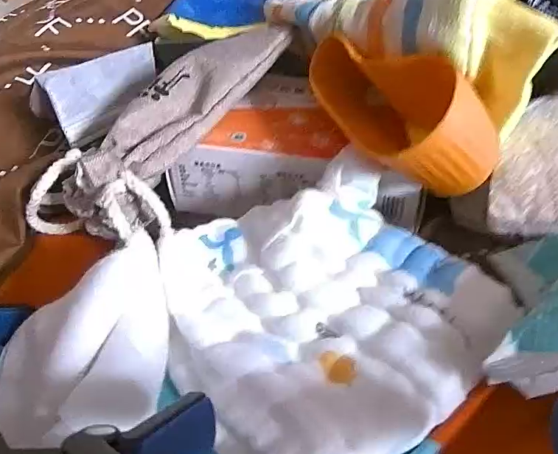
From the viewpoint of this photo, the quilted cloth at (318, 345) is 189 millimeters away.
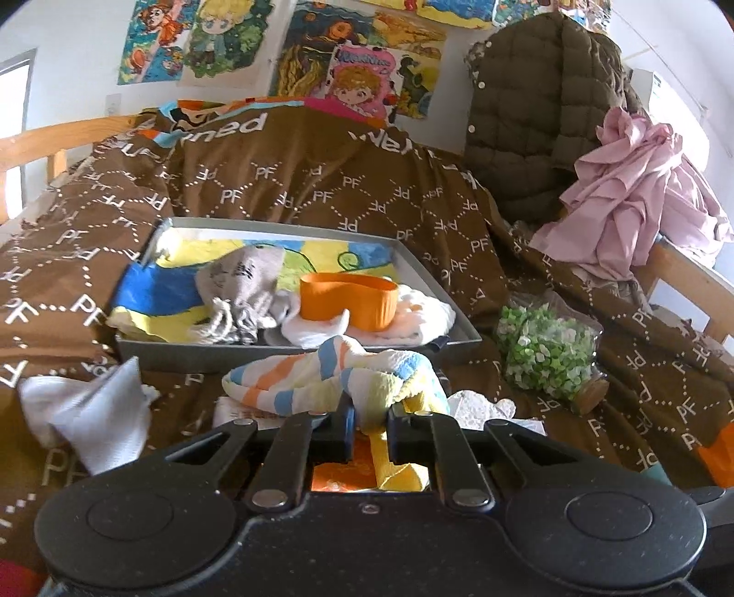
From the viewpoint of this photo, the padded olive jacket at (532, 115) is 675 millimeters away.
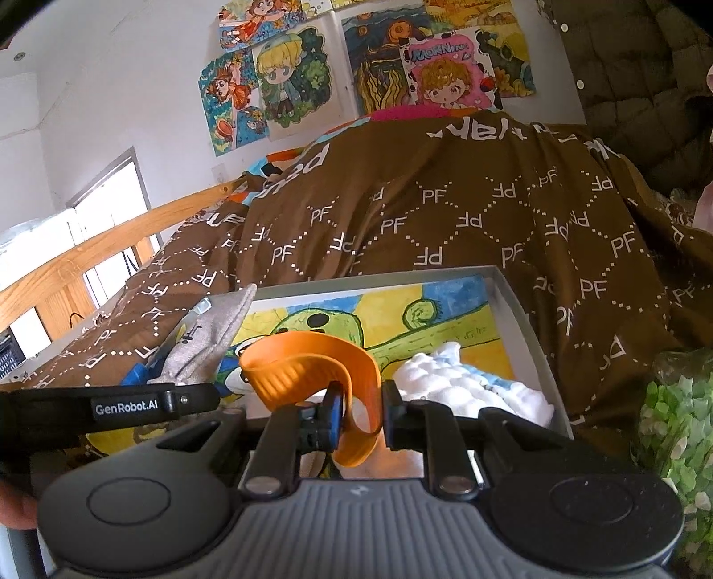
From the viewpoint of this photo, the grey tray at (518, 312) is 252 millimeters away.
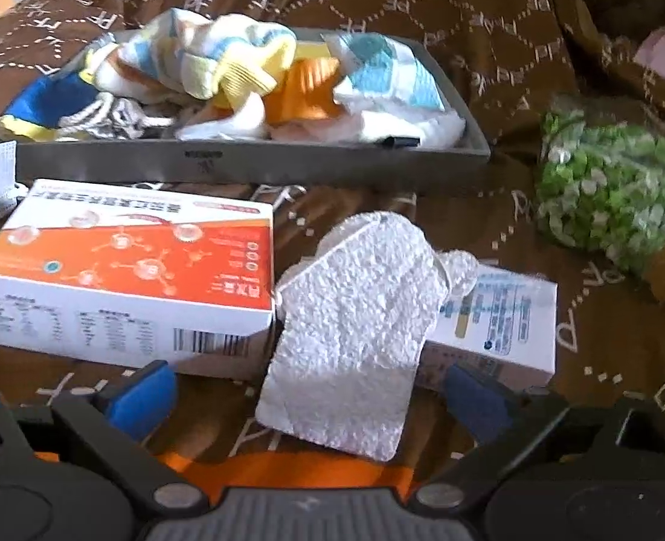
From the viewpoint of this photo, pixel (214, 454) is 154 millimeters away.
